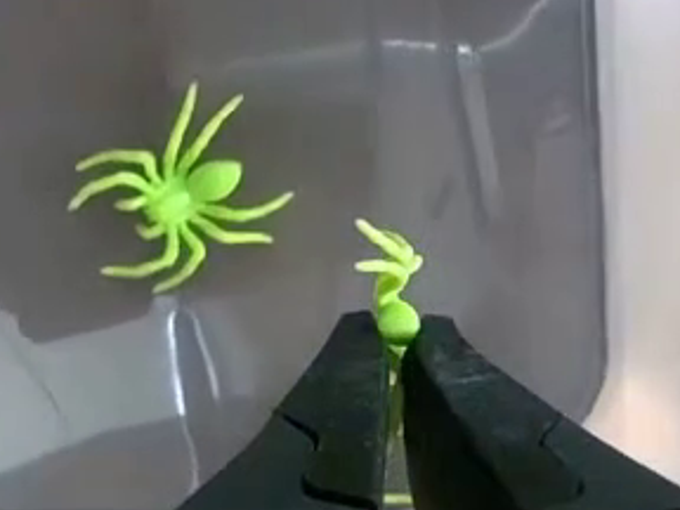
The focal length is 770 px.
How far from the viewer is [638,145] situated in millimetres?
157

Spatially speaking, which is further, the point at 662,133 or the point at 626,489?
the point at 662,133

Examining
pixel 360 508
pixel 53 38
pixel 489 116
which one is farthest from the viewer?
pixel 489 116

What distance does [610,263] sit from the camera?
0.532 ft

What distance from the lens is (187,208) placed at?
0.12 metres

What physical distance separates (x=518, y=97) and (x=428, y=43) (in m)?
0.02

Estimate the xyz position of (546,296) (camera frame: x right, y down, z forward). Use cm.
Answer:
(4.3, 0.8, 15.9)

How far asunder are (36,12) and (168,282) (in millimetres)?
47

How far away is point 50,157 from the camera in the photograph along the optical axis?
0.12 metres

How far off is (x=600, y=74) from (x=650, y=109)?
15 millimetres

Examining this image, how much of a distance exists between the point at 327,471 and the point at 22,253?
7.6 centimetres

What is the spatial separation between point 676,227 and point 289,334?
89 mm

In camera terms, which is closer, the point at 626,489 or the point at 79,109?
the point at 626,489

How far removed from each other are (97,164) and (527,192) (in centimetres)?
8.1

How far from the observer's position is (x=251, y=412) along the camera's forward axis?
141 mm

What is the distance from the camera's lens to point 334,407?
0.252 feet

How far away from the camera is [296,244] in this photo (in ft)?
0.45

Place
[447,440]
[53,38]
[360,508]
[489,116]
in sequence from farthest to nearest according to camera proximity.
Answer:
[489,116] > [53,38] > [447,440] > [360,508]

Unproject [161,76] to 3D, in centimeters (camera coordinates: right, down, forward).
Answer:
(-2.8, -2.8, 12.1)

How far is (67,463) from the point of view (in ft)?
0.43

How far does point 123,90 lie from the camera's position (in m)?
0.12

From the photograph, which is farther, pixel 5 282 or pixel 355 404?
pixel 5 282

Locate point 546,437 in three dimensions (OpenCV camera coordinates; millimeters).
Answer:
(19, 17, 71)
